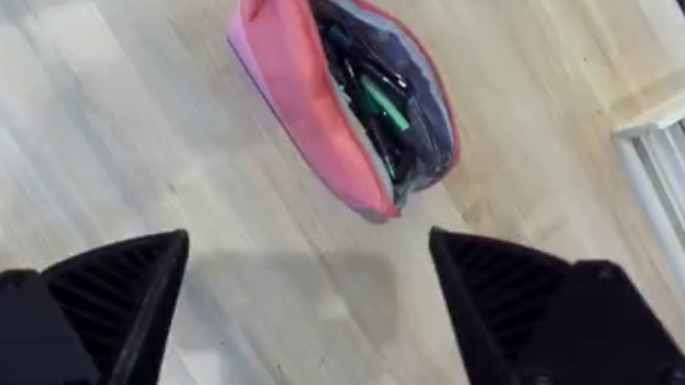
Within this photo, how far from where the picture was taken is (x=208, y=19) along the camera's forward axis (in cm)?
47.1

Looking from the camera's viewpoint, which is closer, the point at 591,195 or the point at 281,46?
the point at 281,46

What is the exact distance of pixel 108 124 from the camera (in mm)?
449

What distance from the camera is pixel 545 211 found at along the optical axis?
0.535 metres

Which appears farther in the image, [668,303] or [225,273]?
[668,303]

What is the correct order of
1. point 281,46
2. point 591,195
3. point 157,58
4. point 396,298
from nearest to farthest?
point 281,46, point 157,58, point 396,298, point 591,195

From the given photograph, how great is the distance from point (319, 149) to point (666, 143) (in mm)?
329

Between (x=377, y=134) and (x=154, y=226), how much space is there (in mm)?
207

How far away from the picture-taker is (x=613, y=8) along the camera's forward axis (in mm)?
560

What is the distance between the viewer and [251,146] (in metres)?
0.476

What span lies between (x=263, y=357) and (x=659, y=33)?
0.504 metres

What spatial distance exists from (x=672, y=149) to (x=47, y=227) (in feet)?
1.839

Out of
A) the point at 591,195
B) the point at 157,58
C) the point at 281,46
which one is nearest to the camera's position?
the point at 281,46

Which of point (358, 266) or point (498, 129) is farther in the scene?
point (498, 129)

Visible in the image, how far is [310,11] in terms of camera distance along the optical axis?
17.17 inches

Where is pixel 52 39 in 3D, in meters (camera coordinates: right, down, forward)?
(-0.246, -0.131, 0.442)

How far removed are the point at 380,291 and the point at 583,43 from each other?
31.6 cm

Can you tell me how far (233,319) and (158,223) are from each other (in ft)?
0.349

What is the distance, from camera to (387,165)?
0.463 metres

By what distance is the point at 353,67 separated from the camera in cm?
46.5

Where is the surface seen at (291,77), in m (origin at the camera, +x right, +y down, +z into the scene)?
(-0.040, -0.090, 0.422)

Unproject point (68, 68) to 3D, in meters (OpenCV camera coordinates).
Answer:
(-0.233, -0.106, 0.444)

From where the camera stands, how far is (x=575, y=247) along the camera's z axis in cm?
54.2
